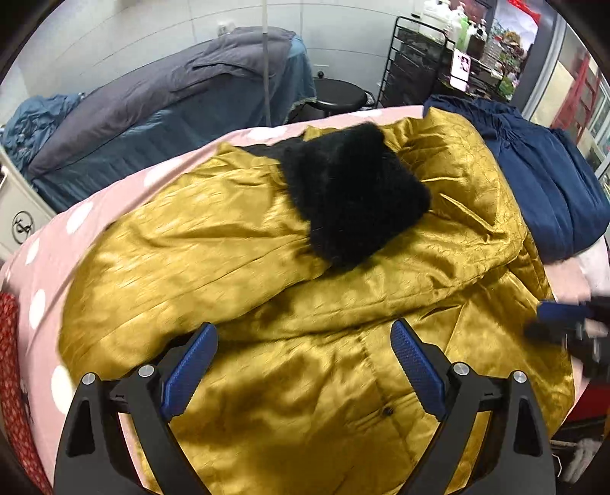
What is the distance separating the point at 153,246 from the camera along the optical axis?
0.20 meters

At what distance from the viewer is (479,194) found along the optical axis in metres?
0.18

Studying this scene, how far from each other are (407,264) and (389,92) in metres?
1.20

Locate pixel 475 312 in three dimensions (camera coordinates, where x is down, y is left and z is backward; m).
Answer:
(0.065, -0.190, -0.204)

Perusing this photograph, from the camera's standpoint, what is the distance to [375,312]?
193 mm

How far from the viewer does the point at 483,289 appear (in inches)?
8.24

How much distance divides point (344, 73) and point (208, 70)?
3.123 feet

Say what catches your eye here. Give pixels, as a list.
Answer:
- gold padded jacket (236,243)

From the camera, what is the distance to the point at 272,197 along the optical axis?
21.3cm

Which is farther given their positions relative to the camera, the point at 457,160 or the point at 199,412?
the point at 457,160

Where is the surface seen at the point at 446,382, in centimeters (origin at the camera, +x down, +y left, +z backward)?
(4.5, -5.0, -6.2)

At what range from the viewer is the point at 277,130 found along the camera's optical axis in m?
0.37

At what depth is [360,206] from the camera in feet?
0.62

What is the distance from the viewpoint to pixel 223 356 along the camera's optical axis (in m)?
0.18

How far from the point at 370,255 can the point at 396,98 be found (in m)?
1.12

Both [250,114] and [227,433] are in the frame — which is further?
[250,114]

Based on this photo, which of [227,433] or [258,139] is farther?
[258,139]

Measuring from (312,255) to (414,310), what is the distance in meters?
0.11
